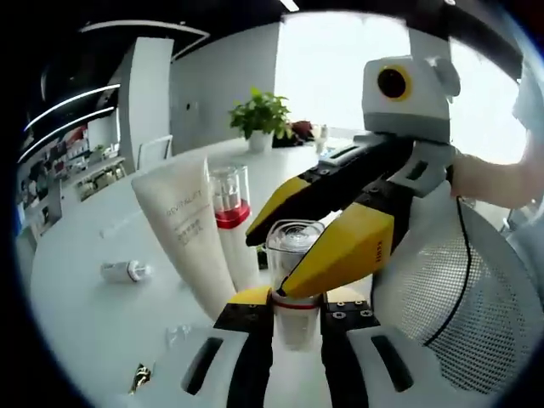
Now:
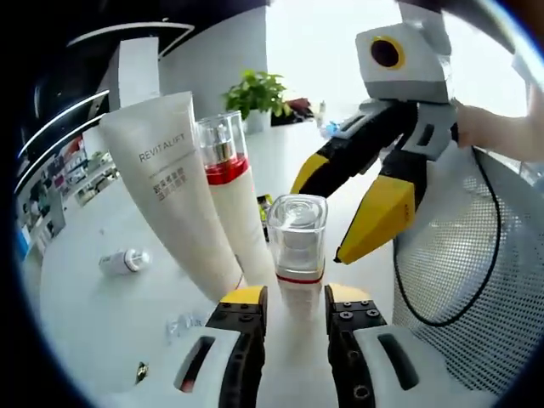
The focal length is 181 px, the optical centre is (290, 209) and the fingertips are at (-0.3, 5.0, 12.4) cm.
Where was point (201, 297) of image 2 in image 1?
[200, 312]
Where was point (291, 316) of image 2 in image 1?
[287, 345]
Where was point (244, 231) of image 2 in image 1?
[242, 265]
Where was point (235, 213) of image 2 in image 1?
[235, 250]
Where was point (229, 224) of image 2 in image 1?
[231, 259]
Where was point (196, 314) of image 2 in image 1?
[194, 326]
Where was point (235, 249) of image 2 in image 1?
[233, 278]
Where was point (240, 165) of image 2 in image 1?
[244, 213]
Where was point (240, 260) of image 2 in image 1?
[236, 287]
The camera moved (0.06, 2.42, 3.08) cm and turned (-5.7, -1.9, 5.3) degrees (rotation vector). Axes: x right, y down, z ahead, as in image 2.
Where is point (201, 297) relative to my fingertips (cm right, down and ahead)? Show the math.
Same point in image 1: (200, 312)
Lens distortion: too large to triangulate
Depth: about 16.5 cm
Right of the camera: about -9.9 cm
Down from the camera: about 9.8 cm
Offset = (right, down, depth) - fingertips = (-9.9, 9.8, 16.5) - (-0.3, 5.0, 12.4) = (-9.6, 4.8, 4.1) cm
Between the fingers? no
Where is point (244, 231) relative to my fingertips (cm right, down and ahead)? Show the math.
Same point in image 1: (242, 265)
Lens distortion: too large to triangulate
Depth: about 15.0 cm
Right of the camera = (x - centre x) * depth / focal length = (244 - 290) * 15.0 / 181 = -3.8 cm
Down from the camera = (y - centre y) * depth / focal length = (231 - 209) * 15.0 / 181 = 1.8 cm
Offset = (right, down, depth) - fingertips = (-3.8, 1.8, 15.0) - (-0.3, 5.0, 12.4) = (-3.5, -3.2, 2.6) cm
Between the fingers? no
